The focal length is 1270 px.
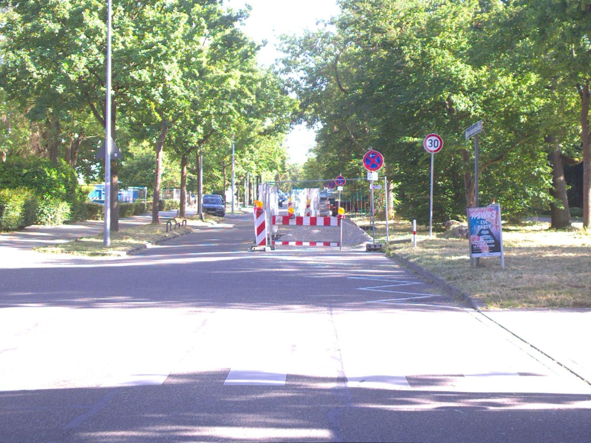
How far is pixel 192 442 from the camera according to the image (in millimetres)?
7757

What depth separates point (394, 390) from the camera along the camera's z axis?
10.0 metres

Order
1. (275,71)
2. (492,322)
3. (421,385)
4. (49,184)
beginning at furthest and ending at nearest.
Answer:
1. (275,71)
2. (49,184)
3. (492,322)
4. (421,385)

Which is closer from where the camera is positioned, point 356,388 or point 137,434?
point 137,434

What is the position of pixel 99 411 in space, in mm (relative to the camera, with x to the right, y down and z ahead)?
(-1399, 1346, 9065)

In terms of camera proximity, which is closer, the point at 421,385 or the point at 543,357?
the point at 421,385

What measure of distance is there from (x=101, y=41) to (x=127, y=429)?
35.1 m

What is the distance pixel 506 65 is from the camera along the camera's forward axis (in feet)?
133

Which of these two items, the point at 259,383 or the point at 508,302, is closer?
the point at 259,383

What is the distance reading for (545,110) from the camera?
4300cm

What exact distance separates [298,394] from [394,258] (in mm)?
20752

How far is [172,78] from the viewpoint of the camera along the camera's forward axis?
44.4 m

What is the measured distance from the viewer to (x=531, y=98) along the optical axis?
1721 inches

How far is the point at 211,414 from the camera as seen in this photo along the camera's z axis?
8.83 meters

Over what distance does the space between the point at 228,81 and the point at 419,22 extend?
45.8 feet

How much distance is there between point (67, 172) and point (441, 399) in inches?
2094

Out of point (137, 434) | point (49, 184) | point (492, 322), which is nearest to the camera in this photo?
point (137, 434)

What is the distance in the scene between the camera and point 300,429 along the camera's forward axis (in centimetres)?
829

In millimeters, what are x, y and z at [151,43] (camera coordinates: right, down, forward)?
(-4986, -6140, 43989)

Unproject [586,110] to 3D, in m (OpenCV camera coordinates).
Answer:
(10.18, -3.86, 44.11)

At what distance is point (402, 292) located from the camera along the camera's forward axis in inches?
791

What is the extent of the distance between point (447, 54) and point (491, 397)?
3427cm

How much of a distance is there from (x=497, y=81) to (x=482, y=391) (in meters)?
30.9
